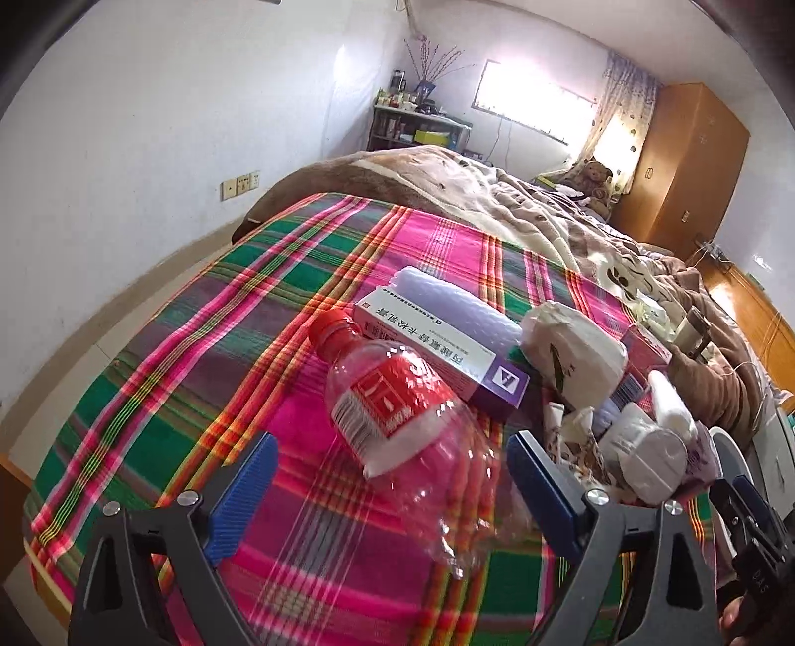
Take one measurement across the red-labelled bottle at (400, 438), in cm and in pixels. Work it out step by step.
Actual span ~ 5.1 cm
Edges: (363, 467), (457, 396)
Span in the image = sqrt((457 - 363)**2 + (467 - 396)**2) = 118 px
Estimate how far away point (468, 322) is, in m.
0.23
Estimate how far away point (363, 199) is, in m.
0.42
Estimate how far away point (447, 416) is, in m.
0.12
